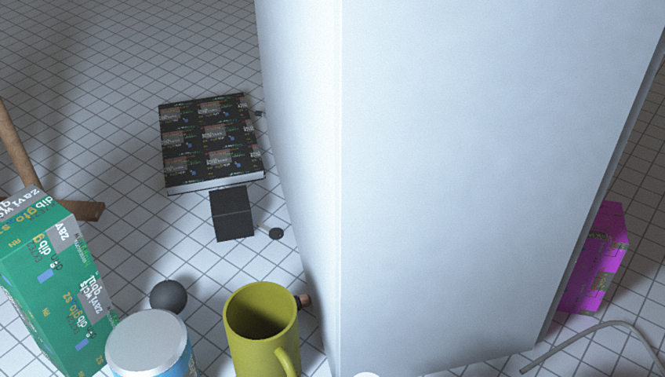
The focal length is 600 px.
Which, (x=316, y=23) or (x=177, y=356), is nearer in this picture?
(x=316, y=23)

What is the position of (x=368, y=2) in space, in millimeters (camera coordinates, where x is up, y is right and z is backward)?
(103, 20, -331)

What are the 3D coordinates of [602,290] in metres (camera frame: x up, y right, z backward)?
(-0.113, 0.298, -0.659)

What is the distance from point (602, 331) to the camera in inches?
26.73

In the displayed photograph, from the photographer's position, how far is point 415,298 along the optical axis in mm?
538

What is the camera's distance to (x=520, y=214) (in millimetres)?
492

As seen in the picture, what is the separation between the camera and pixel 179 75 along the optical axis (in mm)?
1071

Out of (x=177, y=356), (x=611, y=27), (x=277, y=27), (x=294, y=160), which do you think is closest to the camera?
(x=611, y=27)

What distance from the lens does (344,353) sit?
0.572 m

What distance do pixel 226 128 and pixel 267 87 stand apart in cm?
15.3

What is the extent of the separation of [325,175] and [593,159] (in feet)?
0.689

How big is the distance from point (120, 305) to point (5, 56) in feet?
2.203

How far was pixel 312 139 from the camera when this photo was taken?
492 mm

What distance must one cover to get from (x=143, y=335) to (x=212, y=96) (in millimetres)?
527

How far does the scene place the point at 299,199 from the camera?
66.1cm

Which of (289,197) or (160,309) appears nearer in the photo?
(160,309)

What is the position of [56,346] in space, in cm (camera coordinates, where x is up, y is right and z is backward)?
(-15.3, -26.7, -58.0)

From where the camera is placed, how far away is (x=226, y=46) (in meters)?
1.144

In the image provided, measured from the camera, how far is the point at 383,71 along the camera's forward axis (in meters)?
0.365

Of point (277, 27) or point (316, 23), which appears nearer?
point (316, 23)

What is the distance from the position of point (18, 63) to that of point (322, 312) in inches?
32.62

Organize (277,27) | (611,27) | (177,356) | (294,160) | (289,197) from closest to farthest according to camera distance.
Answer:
1. (611,27)
2. (177,356)
3. (277,27)
4. (294,160)
5. (289,197)

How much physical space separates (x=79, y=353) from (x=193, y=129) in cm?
41.2
